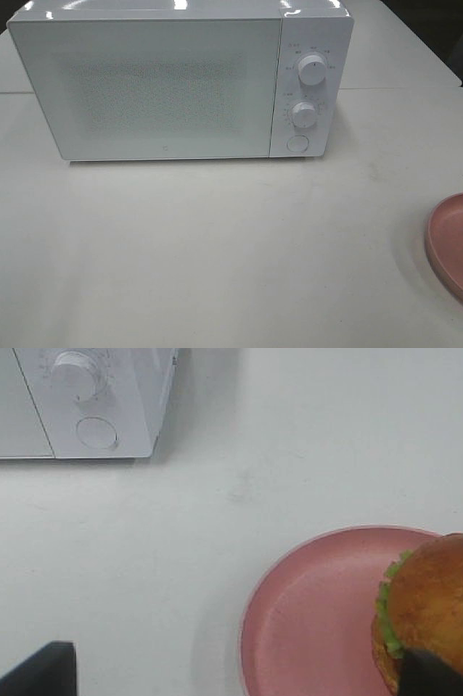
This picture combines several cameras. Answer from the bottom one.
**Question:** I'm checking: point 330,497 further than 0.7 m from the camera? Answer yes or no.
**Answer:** No.

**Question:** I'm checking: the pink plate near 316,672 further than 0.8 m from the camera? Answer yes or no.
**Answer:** No.

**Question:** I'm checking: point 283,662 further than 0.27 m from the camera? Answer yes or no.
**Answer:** Yes.

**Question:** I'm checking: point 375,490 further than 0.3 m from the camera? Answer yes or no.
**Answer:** Yes.

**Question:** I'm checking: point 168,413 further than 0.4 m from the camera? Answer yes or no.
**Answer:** Yes.

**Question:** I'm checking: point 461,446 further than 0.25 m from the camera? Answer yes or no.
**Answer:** Yes.

